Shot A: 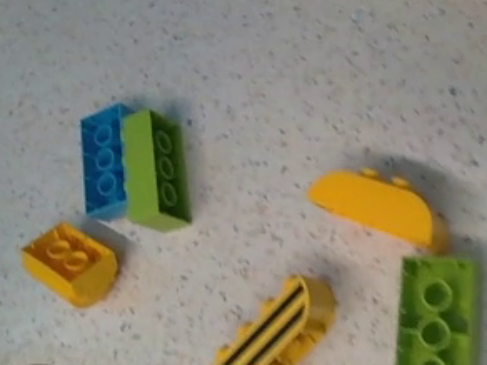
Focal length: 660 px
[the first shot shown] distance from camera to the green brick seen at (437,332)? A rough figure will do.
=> 0.28 m
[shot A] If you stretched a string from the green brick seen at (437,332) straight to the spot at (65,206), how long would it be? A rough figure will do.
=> 0.25 m
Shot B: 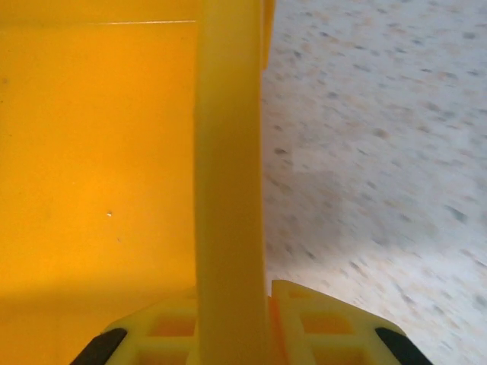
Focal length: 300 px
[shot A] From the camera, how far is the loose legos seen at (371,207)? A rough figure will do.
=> 0.29 m
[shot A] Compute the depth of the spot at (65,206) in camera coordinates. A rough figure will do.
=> 0.43 m
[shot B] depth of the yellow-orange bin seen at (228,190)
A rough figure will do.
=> 0.05 m
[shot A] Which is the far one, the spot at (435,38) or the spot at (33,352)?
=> the spot at (33,352)
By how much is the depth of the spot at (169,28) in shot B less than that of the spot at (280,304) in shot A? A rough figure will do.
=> 0.18 m
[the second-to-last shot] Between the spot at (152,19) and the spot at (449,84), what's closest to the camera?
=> the spot at (449,84)
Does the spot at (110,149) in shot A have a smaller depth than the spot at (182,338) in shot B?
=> no
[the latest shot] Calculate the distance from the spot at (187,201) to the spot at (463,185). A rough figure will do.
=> 0.10 m
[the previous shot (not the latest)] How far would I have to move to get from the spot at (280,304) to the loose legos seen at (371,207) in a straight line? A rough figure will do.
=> 0.06 m
